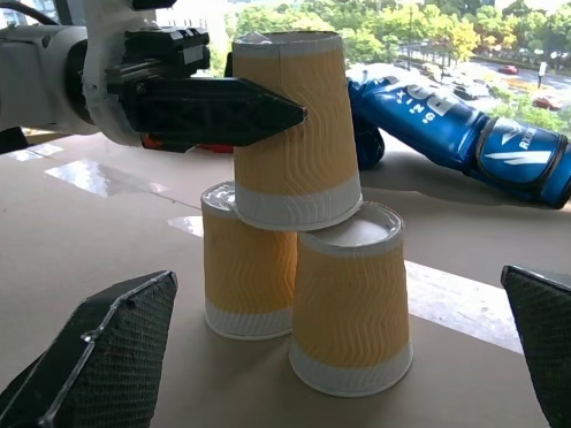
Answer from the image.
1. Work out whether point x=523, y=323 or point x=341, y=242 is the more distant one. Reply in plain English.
Point x=341, y=242 is more distant.
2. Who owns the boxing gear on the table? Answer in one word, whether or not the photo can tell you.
Unknown
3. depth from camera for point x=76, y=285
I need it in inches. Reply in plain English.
Point x=76, y=285 sits about 13.6 inches away.
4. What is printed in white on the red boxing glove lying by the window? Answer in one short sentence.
The boxing glove is blue, not red, and its white lettering includes the word "BOXING".
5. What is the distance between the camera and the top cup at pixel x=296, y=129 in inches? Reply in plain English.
I'd estimate 8.3 inches.
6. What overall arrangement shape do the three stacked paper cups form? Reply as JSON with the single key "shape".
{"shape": "pyramid"}
